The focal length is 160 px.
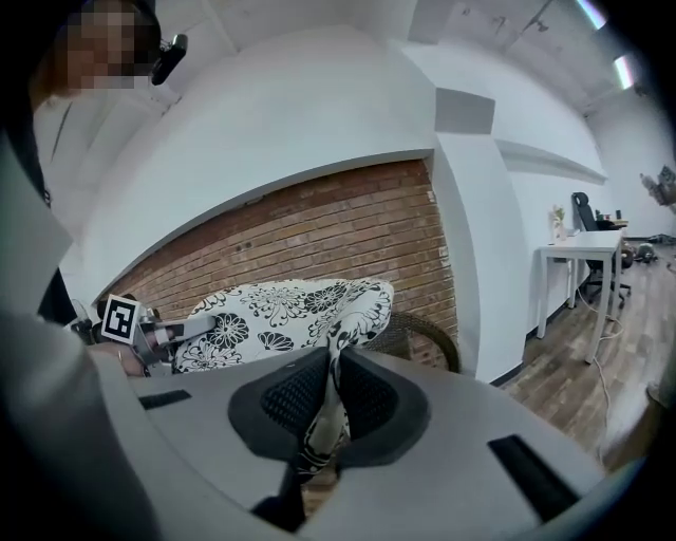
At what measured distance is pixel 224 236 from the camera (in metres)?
0.538

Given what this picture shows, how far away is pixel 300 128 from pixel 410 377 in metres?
0.659

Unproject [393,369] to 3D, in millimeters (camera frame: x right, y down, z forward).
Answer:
(29, 52, 73)

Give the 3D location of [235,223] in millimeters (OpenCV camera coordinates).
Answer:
(-385, -171, 530)

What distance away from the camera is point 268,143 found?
1.466ft

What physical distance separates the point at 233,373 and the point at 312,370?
44 millimetres

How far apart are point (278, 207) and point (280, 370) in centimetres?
55.0

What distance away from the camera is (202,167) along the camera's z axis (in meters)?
0.467

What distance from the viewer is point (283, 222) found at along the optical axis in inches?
20.63

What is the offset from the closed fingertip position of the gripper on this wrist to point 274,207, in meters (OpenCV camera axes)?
(-0.215, -0.267, 0.412)

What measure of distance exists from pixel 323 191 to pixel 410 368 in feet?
1.759

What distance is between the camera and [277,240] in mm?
532

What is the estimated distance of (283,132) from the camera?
1.432 feet

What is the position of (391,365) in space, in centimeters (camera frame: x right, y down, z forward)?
(3.0, 5.3, 7.8)

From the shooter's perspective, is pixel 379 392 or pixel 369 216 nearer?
pixel 379 392

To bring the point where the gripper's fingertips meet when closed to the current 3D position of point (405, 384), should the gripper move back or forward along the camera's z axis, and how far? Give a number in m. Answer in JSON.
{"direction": "back", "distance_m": 0.048}

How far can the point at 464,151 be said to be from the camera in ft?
1.168

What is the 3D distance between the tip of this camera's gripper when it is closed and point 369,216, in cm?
47.2

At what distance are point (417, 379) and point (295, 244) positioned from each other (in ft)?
1.708

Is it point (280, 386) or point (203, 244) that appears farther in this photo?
point (203, 244)

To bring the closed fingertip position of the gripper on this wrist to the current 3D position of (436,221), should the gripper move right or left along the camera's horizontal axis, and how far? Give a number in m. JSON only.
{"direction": "right", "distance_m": 0.350}

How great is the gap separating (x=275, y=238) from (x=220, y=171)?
34.8 cm

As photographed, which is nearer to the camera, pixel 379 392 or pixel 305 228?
pixel 379 392

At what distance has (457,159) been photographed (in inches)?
14.40

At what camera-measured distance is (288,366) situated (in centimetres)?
7.4
